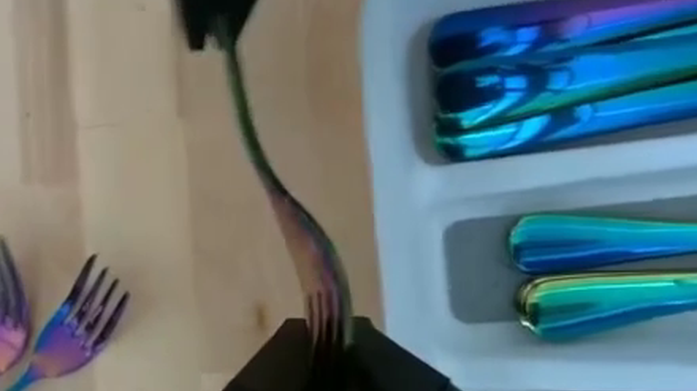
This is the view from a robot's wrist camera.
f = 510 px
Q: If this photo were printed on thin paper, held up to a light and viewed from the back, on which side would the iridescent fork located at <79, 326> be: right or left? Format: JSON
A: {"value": "right"}
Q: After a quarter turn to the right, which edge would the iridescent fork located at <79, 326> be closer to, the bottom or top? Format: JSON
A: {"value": "top"}
